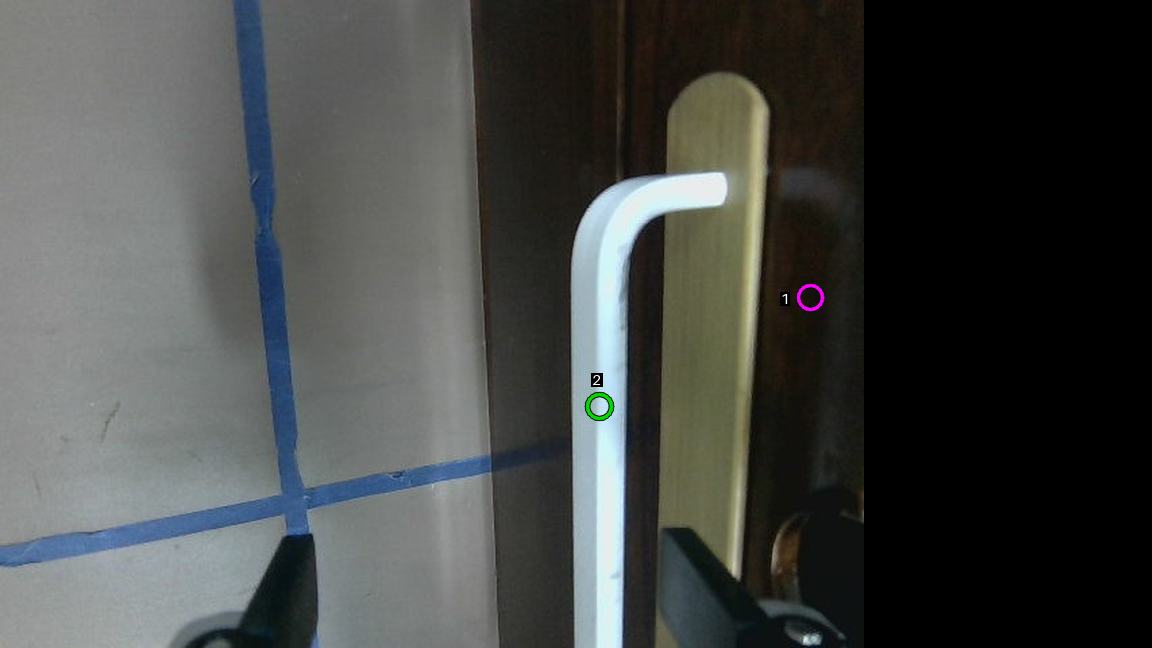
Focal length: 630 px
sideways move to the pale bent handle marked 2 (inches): right 1
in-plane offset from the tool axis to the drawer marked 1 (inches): right 3; up 3
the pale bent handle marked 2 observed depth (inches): 6
